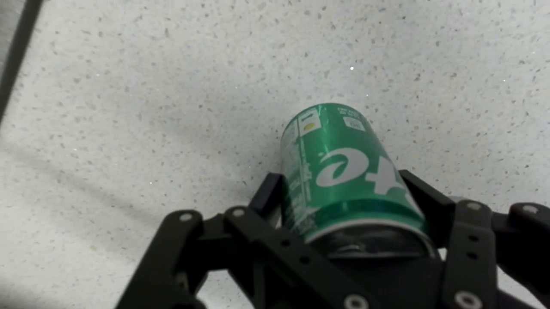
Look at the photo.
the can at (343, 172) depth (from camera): 125 mm
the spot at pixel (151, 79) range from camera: 182 mm
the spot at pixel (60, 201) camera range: 223 mm
